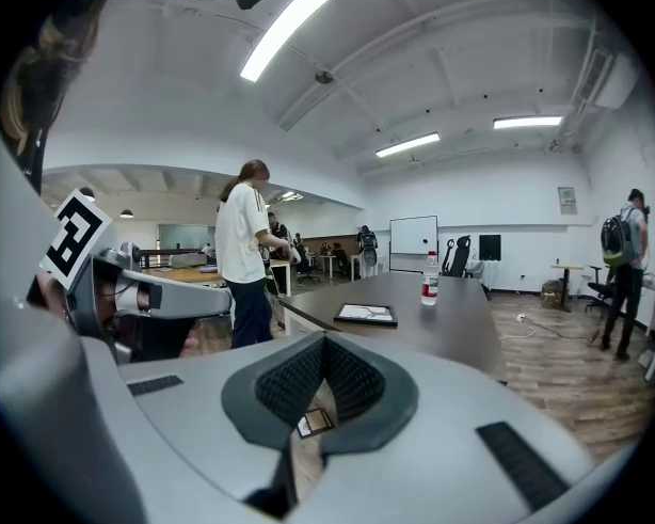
Can you tell me whether the surface at (259,141) or the surface at (195,305) is closer to the camera?
surface at (195,305)
The surface at (313,281) vs the surface at (293,159), which is nearer the lens?
surface at (293,159)
Relative to the camera, is the surface at (368,122) nearer than the surface at (227,252)?
nope
how far apart the surface at (259,141) and the surface at (293,159)
In m, please. Just the number.
0.76
